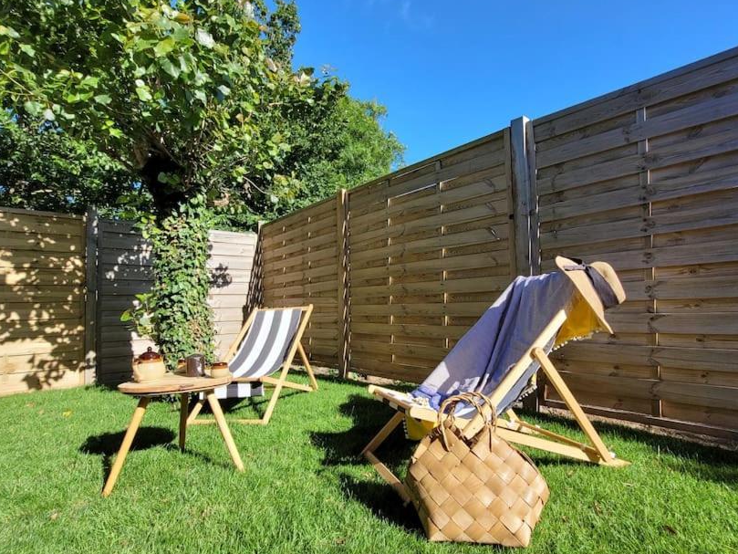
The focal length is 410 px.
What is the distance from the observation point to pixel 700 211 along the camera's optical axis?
2.51 metres

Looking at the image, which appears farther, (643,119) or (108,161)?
(108,161)

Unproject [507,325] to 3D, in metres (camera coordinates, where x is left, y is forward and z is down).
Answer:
(-0.81, 2.41, 0.29)

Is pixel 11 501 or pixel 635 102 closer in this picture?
pixel 11 501

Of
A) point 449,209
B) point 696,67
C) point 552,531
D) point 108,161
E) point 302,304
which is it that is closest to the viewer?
point 552,531

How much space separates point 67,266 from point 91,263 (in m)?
0.26

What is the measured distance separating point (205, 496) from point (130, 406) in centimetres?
248

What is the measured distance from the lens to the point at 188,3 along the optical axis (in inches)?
159

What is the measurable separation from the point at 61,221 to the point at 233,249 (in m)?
2.25

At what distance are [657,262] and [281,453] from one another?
105 inches

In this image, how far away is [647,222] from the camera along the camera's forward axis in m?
2.70

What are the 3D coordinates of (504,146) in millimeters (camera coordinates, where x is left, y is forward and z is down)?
(-1129, 3450, -1081)

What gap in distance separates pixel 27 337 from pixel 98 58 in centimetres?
343

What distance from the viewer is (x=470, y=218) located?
12.2ft

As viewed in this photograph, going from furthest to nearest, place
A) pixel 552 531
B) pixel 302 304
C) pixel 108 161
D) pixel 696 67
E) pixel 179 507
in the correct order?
1. pixel 108 161
2. pixel 302 304
3. pixel 696 67
4. pixel 179 507
5. pixel 552 531

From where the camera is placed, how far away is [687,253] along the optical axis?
2541 mm

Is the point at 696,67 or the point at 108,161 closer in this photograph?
the point at 696,67

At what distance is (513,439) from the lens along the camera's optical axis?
6.69ft

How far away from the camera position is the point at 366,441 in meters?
2.70

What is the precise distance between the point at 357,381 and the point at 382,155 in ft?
72.6

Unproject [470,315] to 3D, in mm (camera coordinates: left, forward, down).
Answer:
(-898, 3643, 344)

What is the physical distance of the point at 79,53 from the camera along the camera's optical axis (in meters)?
4.07

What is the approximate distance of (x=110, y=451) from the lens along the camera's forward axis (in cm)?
268
